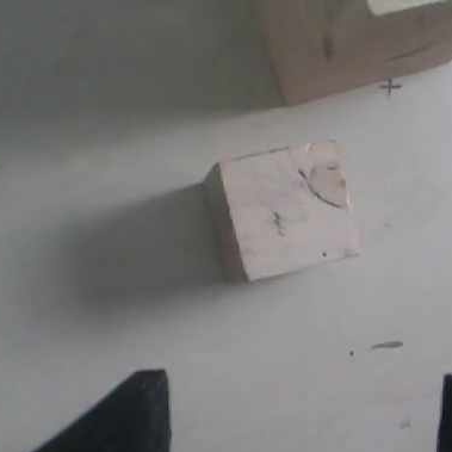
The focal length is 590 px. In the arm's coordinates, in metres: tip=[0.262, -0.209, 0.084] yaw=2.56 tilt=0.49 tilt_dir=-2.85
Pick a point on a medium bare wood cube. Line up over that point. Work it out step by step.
Medium bare wood cube: pixel (329, 47)
Spot straight below the gripper: (221, 348)
Offset right in the image ≈ 0.023 m
Offset up in the image ≈ 0.096 m
Image right, in the arm's axes = (cos(yaw), sin(yaw)) = (cos(2.56), sin(2.56)) = (-0.836, 0.549)
Image up, in the arm's axes = (-sin(yaw), cos(yaw)) = (-0.549, -0.836)
Move = offset right × image right + offset up × image up = 0.023 × (-0.836, 0.549) + 0.096 × (-0.549, -0.836) = (-0.072, -0.068) m
Goal = tip + move = (0.262, -0.209) + (-0.072, -0.068) = (0.190, -0.277) m
Length of the move = √((-0.072)² + (-0.068)²) = 0.099 m
Lined up before moving (within 0.02 m)? 0.099 ≥ 0.02, so no
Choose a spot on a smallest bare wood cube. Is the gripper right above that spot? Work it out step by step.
Smallest bare wood cube: pixel (279, 203)
Spot straight below the gripper: (221, 348)
Offset right in the image ≈ 0.011 m
Offset up in the image ≈ 0.050 m
Image right, in the arm's axes = (cos(yaw), sin(yaw)) = (cos(2.56), sin(2.56)) = (-0.836, 0.549)
Image up, in the arm's axes = (-sin(yaw), cos(yaw)) = (-0.549, -0.836)
Move = offset right × image right + offset up × image up = 0.011 × (-0.836, 0.549) + 0.050 × (-0.549, -0.836) = (-0.037, -0.036) m
Goal = tip + move = (0.262, -0.209) + (-0.037, -0.036) = (0.225, -0.245) m
Length of the move = √((-0.037)² + (-0.036)²) = 0.052 m
Lined up (within 0.02 m)? 0.052 ≥ 0.02, so no
